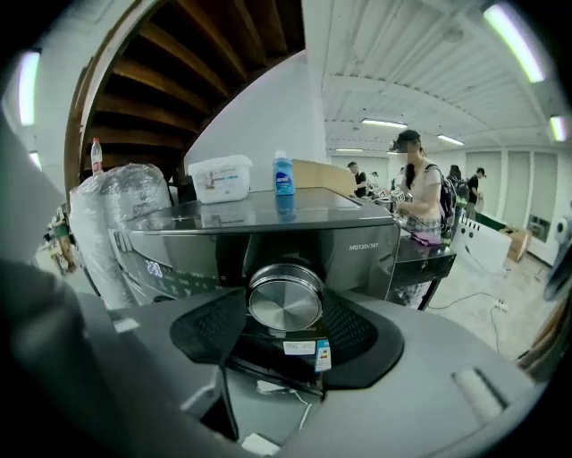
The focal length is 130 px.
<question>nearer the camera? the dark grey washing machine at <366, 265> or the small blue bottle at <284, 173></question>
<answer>It looks like the dark grey washing machine is nearer.</answer>
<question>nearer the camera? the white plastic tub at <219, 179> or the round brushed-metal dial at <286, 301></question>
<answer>It looks like the round brushed-metal dial is nearer.</answer>
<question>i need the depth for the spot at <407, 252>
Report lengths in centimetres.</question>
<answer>It's roughly 50.5 centimetres from the lens.</answer>
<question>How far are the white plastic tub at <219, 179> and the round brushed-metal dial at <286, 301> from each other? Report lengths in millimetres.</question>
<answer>Just about 310 millimetres.</answer>
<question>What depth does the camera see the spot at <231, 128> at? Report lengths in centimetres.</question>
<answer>Looks like 130.1 centimetres.</answer>
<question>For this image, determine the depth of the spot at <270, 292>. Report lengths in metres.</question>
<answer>The camera is 0.090 metres from the spot at <270, 292>.</answer>
